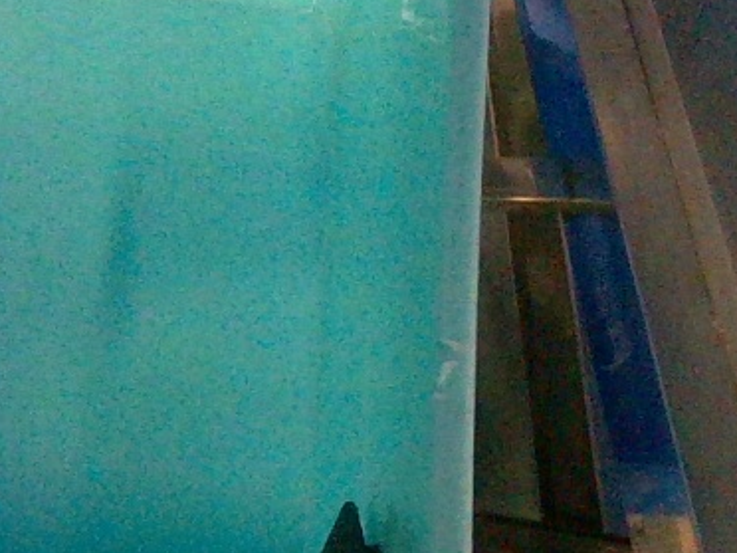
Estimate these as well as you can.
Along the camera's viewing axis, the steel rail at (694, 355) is 228 millimetres out.
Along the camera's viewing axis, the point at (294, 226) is 180 millimetres out.
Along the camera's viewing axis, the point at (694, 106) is 264 millimetres out.
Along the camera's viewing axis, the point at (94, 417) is 161 millimetres out.
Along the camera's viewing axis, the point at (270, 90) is 189 millimetres out.
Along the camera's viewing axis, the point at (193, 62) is 189 millimetres out.
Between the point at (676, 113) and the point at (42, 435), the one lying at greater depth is the point at (676, 113).
